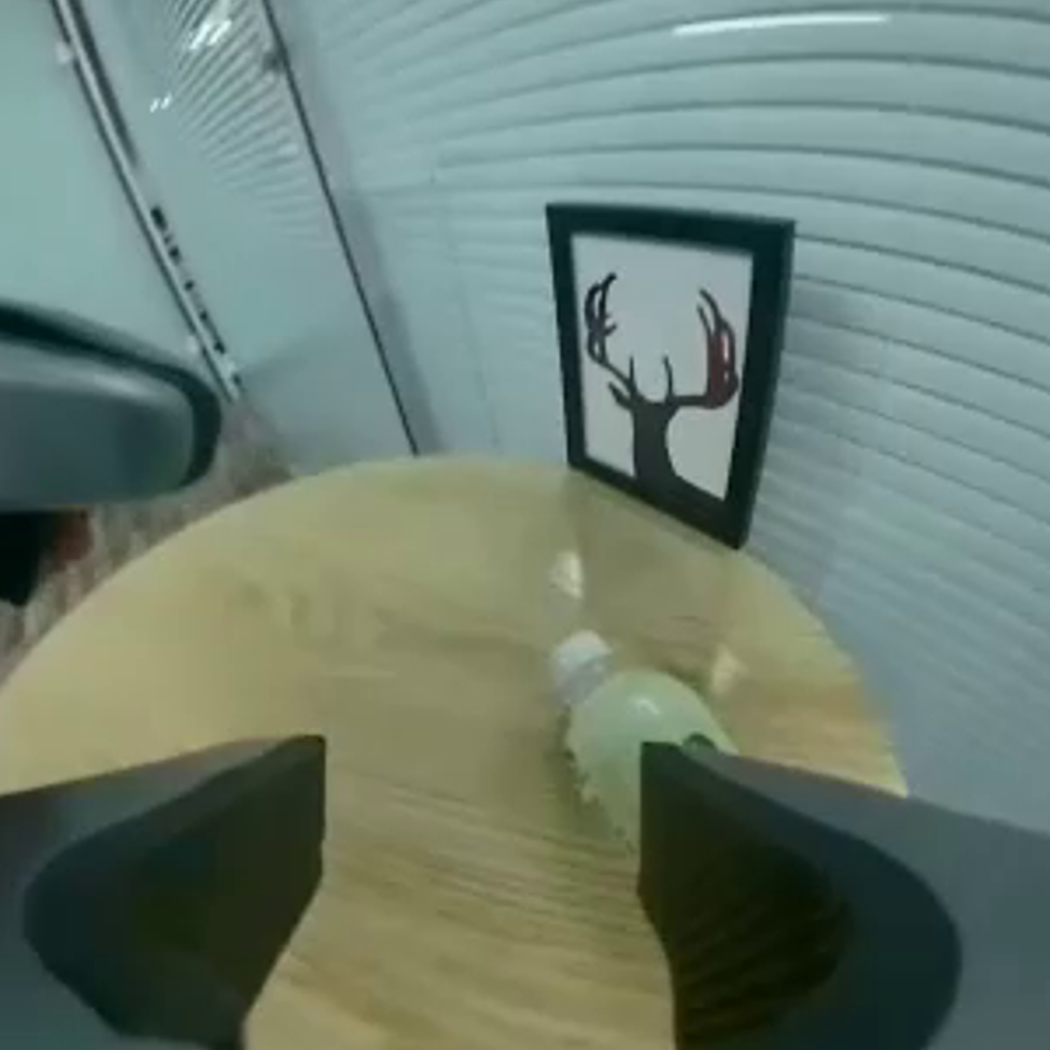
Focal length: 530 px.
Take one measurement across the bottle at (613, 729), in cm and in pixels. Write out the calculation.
True size ≈ 5.6 cm
Edges: (575, 768), (667, 676)
Apparent size = √((667 - 575)² + (768 - 676)²) = 130 px
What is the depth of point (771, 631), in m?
0.280
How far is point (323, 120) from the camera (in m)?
0.489
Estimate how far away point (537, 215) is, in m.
0.371
